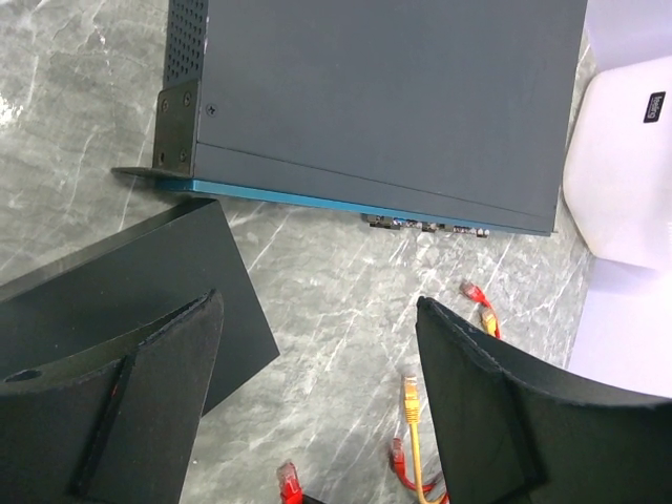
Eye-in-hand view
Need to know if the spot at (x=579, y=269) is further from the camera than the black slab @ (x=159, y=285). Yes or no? yes
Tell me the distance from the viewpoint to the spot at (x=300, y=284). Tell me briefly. About 279mm from the camera.
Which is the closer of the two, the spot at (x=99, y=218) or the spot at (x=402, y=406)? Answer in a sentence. The spot at (x=99, y=218) is nearer.
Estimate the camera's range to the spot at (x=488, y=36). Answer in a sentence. The spot at (x=488, y=36) sits about 319mm away.
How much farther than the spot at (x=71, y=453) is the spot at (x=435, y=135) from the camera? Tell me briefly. Around 222mm, I think.
